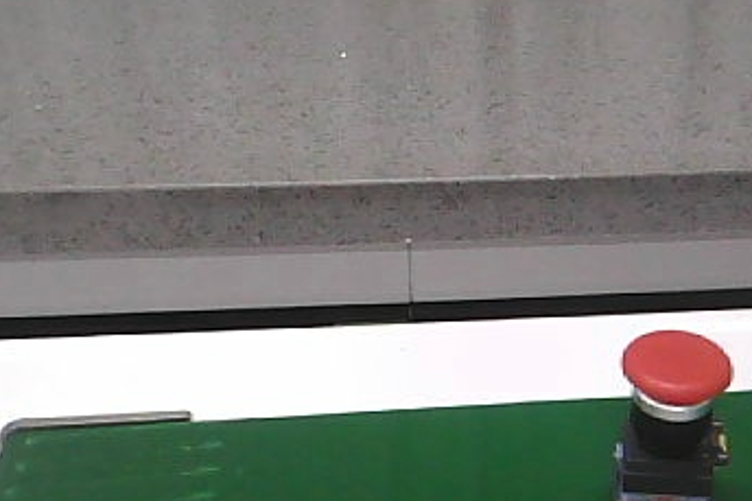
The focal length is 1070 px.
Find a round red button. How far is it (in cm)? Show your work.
Position in the image: (678, 368)
Edge pixels: (624, 368), (731, 368)
Size in the image = 731 - 624 = 107 px
Physical size: about 3.6 cm
Distance from the camera = focal length * physical size / size in the image = 1070 * 3.6 / 107 = 36.0 cm
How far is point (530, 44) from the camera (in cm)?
74.8
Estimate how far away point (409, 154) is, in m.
0.610
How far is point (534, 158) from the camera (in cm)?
60.4
